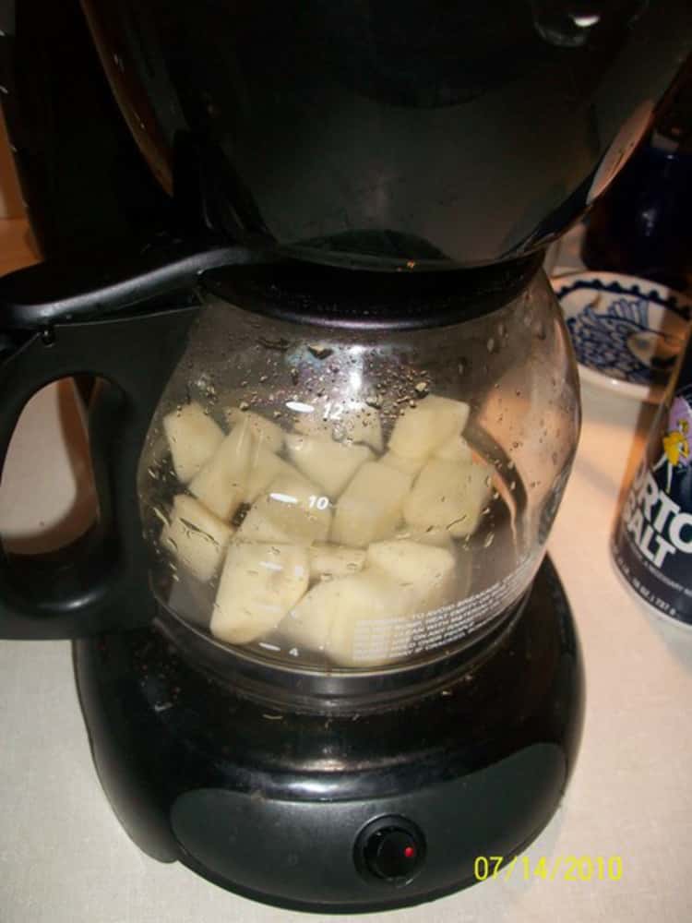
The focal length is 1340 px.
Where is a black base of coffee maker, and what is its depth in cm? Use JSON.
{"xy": [337, 766], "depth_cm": 42.5}
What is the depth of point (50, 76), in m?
0.408
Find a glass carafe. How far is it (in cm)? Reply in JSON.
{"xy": [355, 477], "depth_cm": 43.3}
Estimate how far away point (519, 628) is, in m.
0.468
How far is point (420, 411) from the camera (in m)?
0.434
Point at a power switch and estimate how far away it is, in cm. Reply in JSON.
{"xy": [389, 850], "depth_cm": 42.0}
